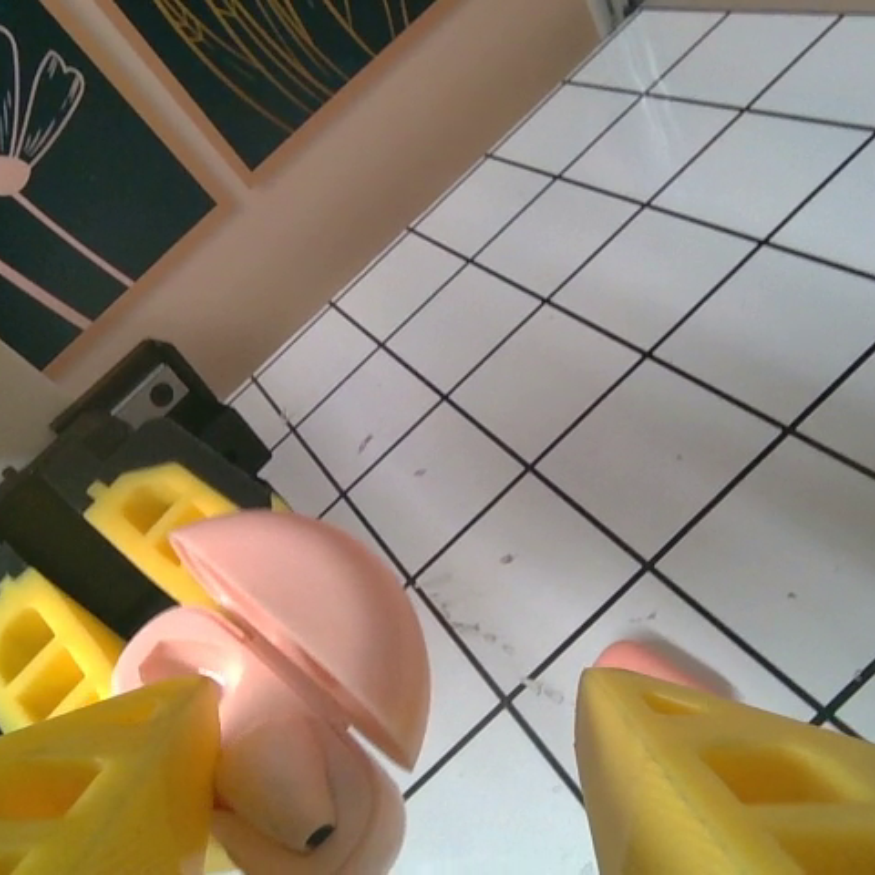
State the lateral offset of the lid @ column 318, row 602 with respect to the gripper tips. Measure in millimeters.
left: 10

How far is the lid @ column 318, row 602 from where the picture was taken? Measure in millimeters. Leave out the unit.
87

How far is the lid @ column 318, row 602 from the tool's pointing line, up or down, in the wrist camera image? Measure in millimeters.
up: 17

